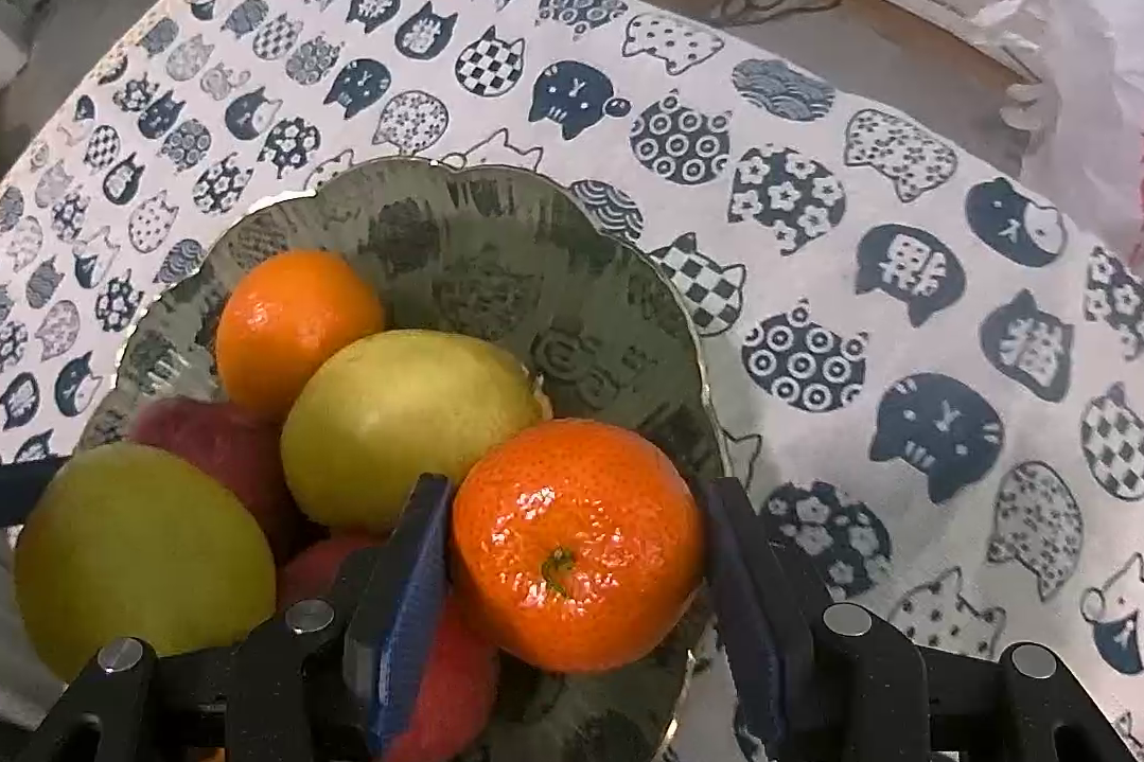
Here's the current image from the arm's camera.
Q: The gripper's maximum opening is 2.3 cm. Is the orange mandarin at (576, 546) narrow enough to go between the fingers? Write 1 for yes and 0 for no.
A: 0
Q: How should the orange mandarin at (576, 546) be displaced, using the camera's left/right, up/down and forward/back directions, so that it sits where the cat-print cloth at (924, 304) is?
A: 11.2 cm to the right, 4.1 cm up and 9.5 cm forward
